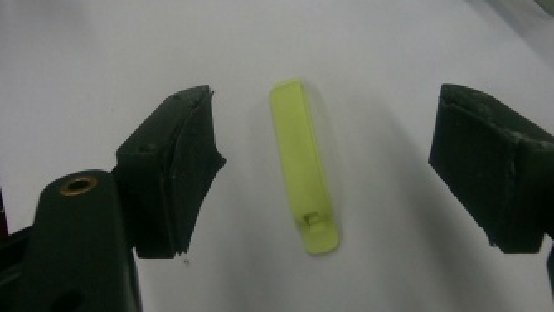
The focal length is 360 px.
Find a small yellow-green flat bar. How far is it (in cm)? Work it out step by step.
Location: (304, 163)
Opposite edges: (283, 83), (322, 253)
Size in pixels = sqrt((322 - 283)^2 + (253 - 83)^2) = 174 px
Real size: about 6.5 cm
Depth = focal length * real size / size in pixels = 360 * 6.5 / 174 = 13.4 cm
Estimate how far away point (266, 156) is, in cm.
14.6
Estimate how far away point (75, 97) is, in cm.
18.2
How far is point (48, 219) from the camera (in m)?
0.060
